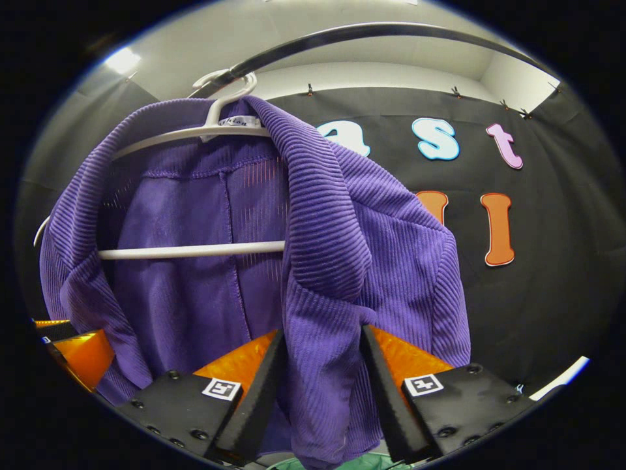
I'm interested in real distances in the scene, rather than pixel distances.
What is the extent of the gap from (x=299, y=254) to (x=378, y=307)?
75 mm

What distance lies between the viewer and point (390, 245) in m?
0.147

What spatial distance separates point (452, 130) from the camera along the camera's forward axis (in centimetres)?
65.4

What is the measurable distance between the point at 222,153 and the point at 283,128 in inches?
2.36

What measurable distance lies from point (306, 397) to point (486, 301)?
831mm

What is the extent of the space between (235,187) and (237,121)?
66 mm

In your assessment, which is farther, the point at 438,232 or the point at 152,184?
the point at 438,232

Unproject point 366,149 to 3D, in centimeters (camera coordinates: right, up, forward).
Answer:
(21.1, 38.9, 74.8)

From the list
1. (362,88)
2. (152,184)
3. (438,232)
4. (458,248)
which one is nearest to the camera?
(152,184)

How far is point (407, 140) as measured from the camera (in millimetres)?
707

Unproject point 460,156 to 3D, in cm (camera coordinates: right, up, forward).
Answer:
(59.4, 36.6, 63.3)

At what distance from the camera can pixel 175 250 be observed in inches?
4.53

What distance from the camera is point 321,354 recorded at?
0.099 meters

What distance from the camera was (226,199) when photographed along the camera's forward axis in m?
0.149

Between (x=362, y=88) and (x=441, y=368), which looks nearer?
(x=441, y=368)

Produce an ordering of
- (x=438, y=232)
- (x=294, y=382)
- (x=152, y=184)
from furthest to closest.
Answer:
1. (x=438, y=232)
2. (x=152, y=184)
3. (x=294, y=382)

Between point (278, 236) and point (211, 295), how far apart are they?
7.2 centimetres

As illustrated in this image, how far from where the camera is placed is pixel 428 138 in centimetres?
68.3

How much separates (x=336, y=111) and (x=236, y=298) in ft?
3.280

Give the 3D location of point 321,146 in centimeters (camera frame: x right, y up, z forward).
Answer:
(0.5, 6.6, 12.5)

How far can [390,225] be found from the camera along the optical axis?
0.498 feet

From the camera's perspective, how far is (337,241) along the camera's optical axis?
0.344 ft
